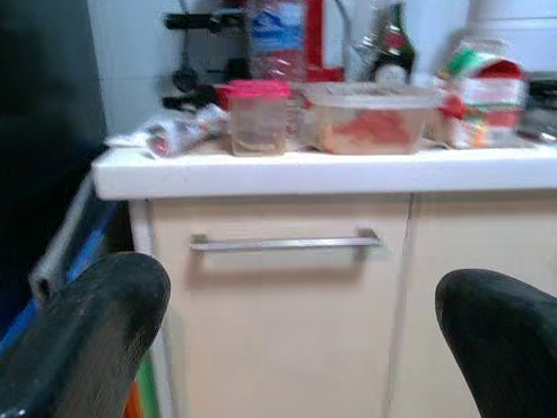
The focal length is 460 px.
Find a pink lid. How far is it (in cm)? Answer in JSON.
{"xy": [241, 87], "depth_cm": 46.4}
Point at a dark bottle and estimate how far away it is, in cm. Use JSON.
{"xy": [393, 64], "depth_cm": 83.3}
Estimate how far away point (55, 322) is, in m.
0.068
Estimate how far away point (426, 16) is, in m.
0.861
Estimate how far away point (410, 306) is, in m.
0.555
